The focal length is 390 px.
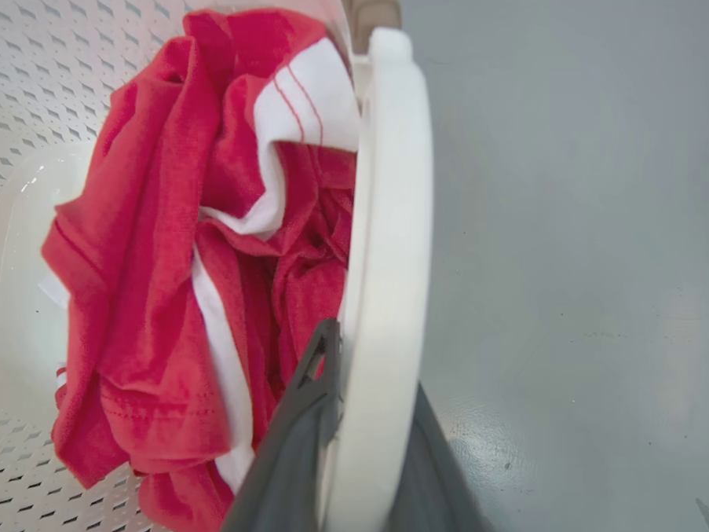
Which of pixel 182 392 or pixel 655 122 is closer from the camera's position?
pixel 182 392

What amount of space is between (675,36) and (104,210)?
0.866 ft

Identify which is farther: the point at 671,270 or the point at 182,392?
the point at 671,270

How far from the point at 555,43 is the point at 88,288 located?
0.769 ft

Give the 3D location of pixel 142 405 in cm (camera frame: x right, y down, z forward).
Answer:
(-6.2, 4.1, 11.1)

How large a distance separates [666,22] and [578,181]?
0.092 metres

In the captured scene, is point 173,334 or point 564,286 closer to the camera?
point 173,334

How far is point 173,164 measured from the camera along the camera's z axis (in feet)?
0.354

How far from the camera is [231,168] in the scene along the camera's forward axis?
0.369 feet

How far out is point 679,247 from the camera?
182 millimetres

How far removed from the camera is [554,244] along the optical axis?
7.58 inches

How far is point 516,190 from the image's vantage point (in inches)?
7.75

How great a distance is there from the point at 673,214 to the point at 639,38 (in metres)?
0.091

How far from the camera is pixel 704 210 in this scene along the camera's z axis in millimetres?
180

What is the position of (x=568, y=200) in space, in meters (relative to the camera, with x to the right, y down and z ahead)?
(0.107, -0.032, 0.192)

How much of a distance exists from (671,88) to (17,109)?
328 mm

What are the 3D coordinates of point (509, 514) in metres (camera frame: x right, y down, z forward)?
(0.078, 0.125, 0.193)

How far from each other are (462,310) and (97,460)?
16.7 cm

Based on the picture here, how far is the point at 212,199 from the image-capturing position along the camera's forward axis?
11.7 centimetres

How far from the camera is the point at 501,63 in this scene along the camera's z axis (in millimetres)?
201

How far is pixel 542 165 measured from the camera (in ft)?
0.640
